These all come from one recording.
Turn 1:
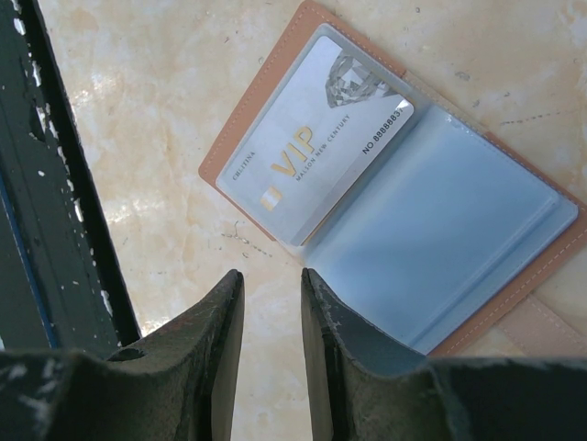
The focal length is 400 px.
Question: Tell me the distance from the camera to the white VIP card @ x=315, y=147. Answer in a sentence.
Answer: The camera is 186 mm from the white VIP card @ x=315, y=147.

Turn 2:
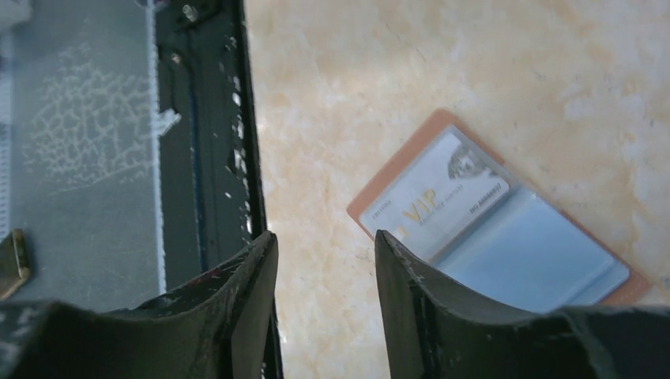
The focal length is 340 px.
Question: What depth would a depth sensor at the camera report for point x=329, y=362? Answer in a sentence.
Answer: Point x=329, y=362 sits about 270 mm away.

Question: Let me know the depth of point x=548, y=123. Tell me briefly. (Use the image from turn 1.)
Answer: 163 mm.

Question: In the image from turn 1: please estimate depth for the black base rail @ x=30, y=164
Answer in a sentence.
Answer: I'd say 266 mm.

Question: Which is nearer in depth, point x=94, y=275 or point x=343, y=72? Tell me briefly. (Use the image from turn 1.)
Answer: Point x=343, y=72, by the look of it.

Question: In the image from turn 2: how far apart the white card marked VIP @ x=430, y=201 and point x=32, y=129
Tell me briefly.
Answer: Approximately 597 mm.

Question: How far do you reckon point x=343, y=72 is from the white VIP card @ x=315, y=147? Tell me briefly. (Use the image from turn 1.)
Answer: Just about 35 mm.

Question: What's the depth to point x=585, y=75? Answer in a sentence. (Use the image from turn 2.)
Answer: Its depth is about 207 mm.

